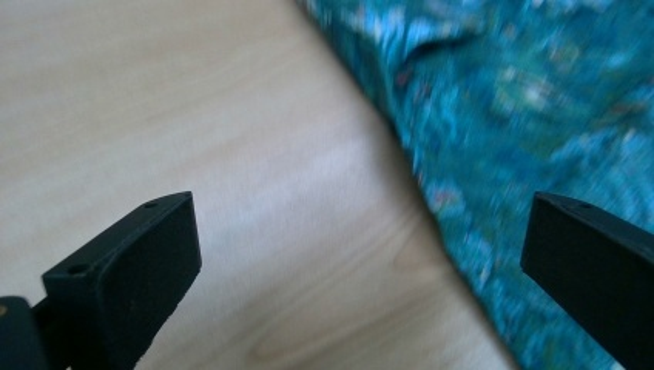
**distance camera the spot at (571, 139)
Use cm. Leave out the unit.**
14.3

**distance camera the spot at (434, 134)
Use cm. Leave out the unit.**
14.6

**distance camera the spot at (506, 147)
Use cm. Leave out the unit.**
14.5

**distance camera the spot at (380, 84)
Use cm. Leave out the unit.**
14.5

